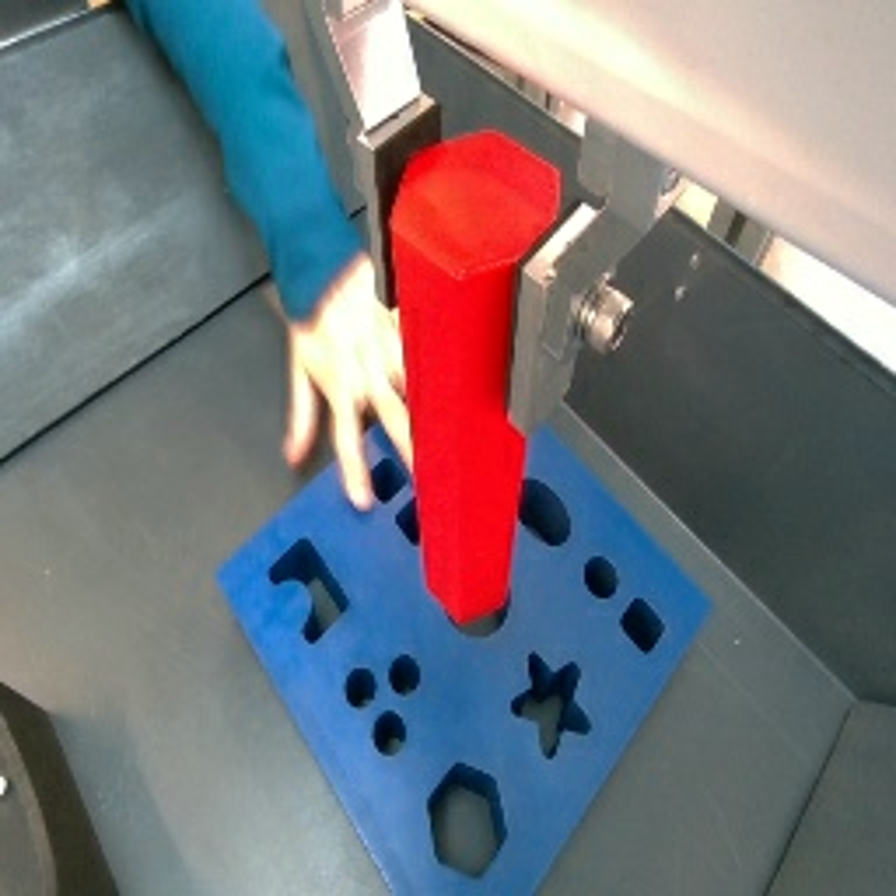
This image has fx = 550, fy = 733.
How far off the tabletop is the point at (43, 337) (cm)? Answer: 5.1
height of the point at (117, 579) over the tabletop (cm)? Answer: 0.0
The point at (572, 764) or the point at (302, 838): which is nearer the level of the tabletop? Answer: point at (302, 838)
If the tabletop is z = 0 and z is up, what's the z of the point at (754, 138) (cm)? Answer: 34.0
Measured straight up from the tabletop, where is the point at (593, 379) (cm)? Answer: 3.1
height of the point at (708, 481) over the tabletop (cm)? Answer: 3.9
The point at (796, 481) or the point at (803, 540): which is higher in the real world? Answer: point at (796, 481)
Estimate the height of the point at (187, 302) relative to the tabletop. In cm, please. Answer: 1.7
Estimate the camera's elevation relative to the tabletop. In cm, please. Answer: 37.5
